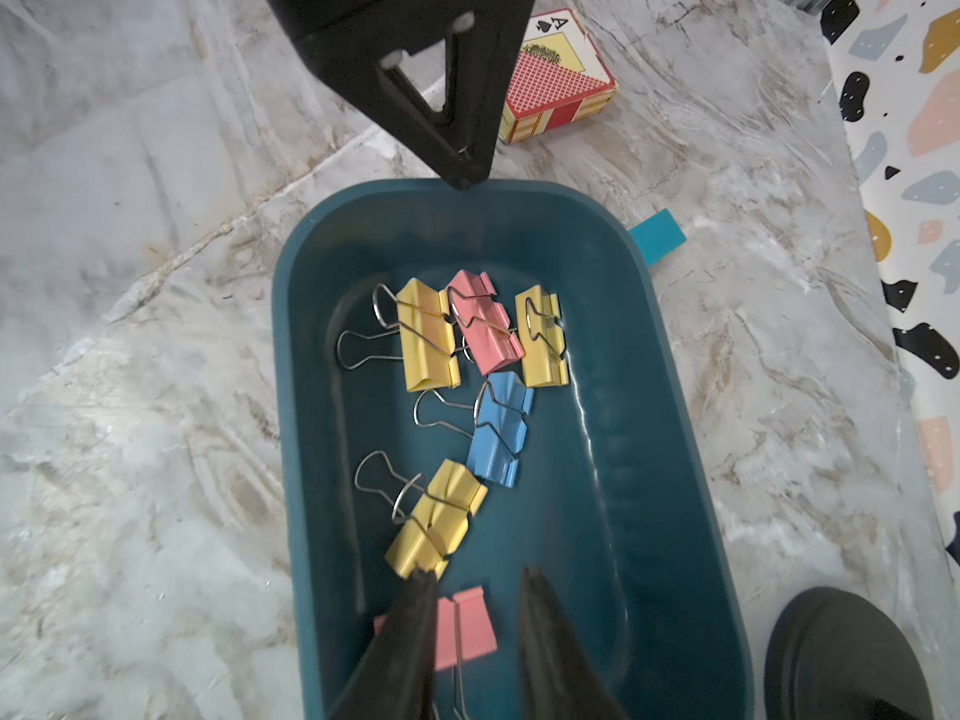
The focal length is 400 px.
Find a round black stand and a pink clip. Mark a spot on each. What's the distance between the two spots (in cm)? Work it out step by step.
Round black stand: pixel (844, 671), depth: about 22.9 cm
Pink clip: pixel (484, 323), depth: about 21.0 cm
Offset across the image: about 27.5 cm
Depth offset = 22.9 - 21.0 = 1.9 cm
Straight-line distance = sqrt(offset across the image^2 + depth offset^2) = sqrt(27.5^2 + 1.9^2) = 27.6 cm
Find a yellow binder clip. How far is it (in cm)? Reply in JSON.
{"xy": [424, 331], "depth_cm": 20.0}
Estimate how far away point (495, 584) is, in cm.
20.2
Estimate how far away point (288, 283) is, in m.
0.145
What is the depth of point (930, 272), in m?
0.348
